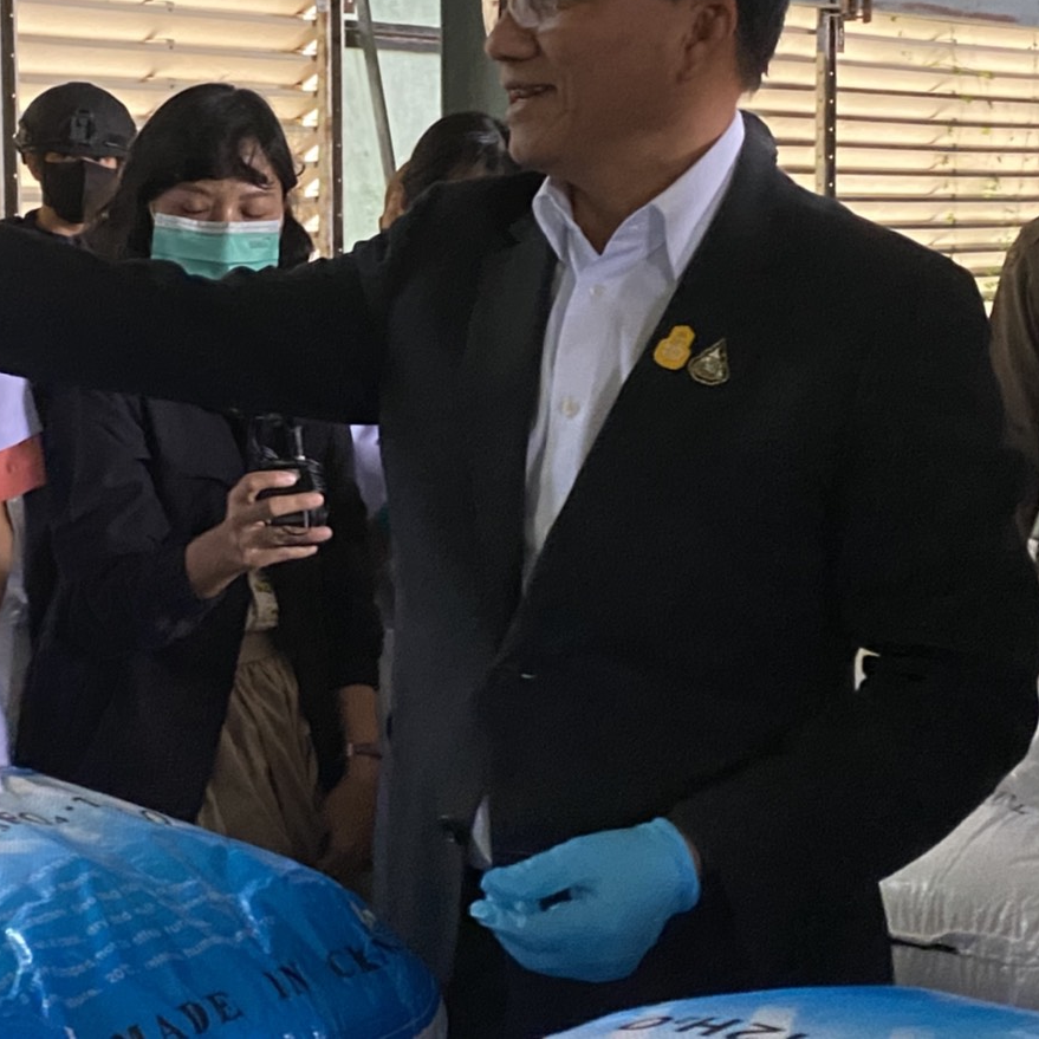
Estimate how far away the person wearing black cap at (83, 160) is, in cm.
355.5
